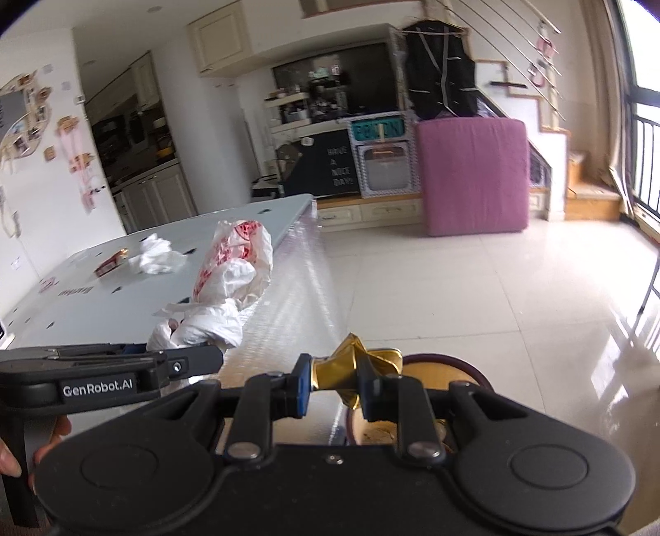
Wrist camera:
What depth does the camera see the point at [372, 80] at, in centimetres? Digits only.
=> 200.6
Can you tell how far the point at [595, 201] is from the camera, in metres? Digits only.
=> 1.686
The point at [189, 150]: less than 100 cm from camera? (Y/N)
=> N
